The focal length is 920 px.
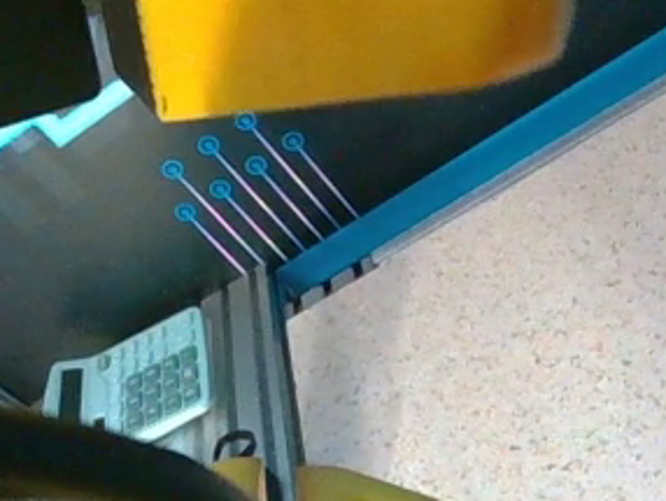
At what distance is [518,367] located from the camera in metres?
0.571

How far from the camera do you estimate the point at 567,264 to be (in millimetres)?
601

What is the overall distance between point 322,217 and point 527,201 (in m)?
0.186

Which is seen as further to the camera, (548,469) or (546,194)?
(546,194)

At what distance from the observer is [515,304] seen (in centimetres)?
60.6

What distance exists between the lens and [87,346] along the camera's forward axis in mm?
830

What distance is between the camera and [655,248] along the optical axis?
0.568 m

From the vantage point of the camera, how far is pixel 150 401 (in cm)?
72.3

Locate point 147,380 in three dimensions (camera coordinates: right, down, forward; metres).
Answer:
(-0.151, 0.105, 0.744)

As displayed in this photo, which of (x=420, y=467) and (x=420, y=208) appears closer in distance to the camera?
(x=420, y=467)

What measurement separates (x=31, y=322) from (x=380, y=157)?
0.343 m

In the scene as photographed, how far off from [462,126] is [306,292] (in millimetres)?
184

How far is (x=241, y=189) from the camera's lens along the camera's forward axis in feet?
2.447

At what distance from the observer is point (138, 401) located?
2.391ft

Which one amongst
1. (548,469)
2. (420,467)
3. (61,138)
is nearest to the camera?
(548,469)

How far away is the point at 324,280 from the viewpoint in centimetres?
75.3

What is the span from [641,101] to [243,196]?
0.315 meters

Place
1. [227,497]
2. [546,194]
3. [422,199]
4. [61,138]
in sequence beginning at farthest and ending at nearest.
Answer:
[422,199]
[61,138]
[546,194]
[227,497]

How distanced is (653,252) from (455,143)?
0.719 ft

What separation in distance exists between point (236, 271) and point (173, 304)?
0.217ft

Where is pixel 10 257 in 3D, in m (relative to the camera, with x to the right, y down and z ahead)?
(-0.273, 0.006, 0.759)

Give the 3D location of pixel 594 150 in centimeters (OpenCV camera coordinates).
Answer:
(18.5, -7.2, 65.4)

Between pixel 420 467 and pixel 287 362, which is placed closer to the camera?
pixel 420 467
